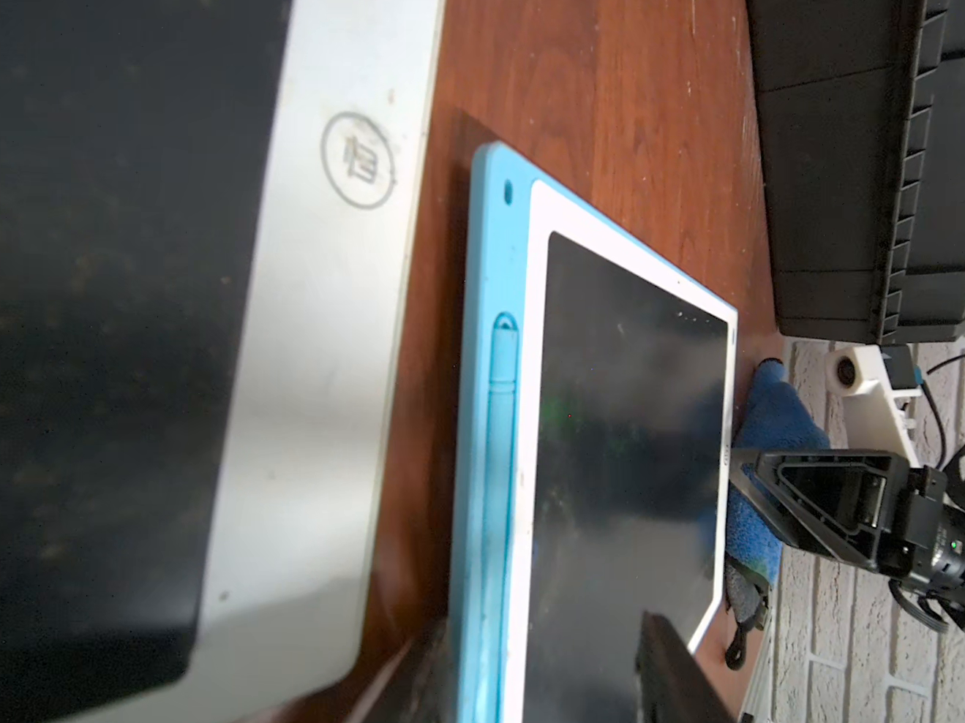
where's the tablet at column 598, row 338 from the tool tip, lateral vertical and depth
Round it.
Right 1 centimetre / up 3 centimetres / forward 7 centimetres.
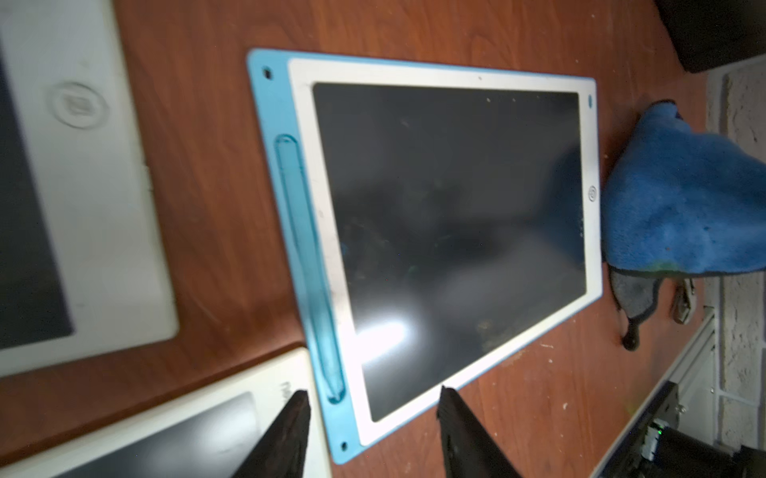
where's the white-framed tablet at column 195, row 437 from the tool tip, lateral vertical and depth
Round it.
Left 8 centimetres / down 3 centimetres / forward 0 centimetres.
